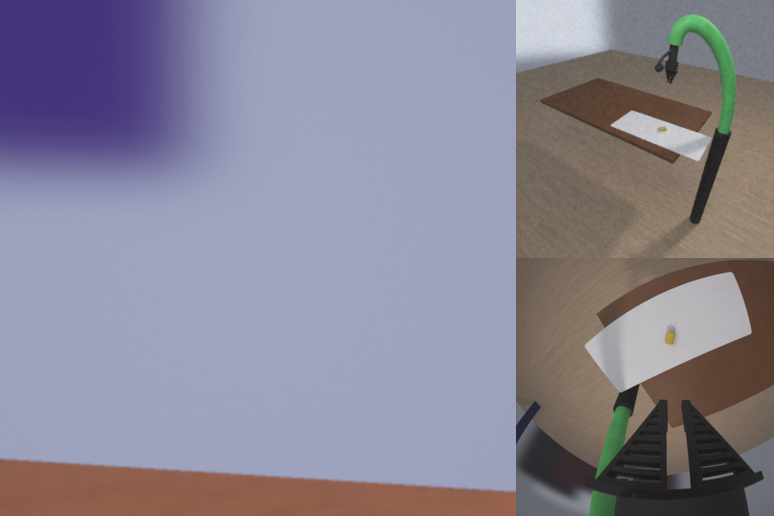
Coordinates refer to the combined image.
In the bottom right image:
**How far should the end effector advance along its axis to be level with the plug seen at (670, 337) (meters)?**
Approx. 0.277 m

